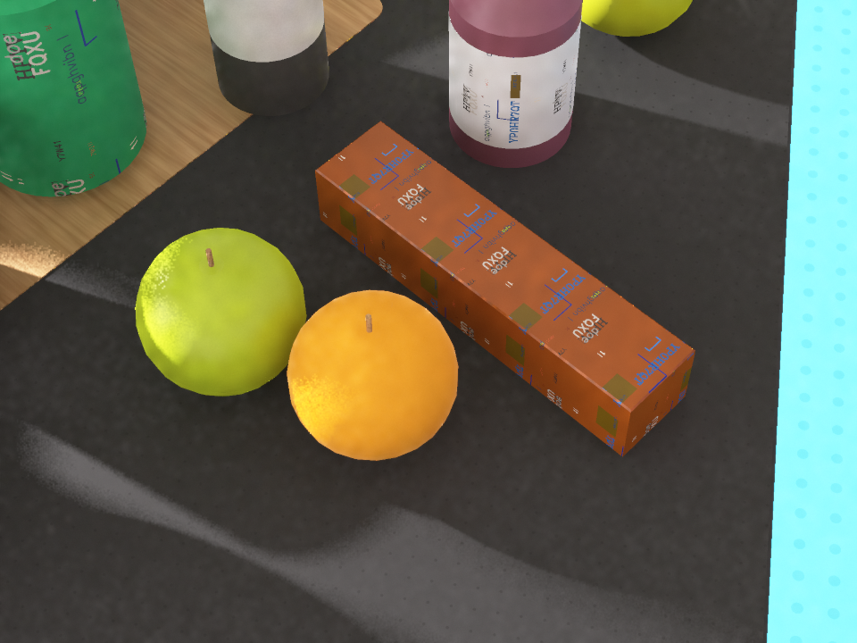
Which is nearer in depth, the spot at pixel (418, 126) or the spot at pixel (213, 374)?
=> the spot at pixel (213, 374)
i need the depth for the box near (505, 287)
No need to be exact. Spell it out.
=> seventy centimetres
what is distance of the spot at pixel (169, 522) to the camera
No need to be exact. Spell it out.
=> sixty-seven centimetres
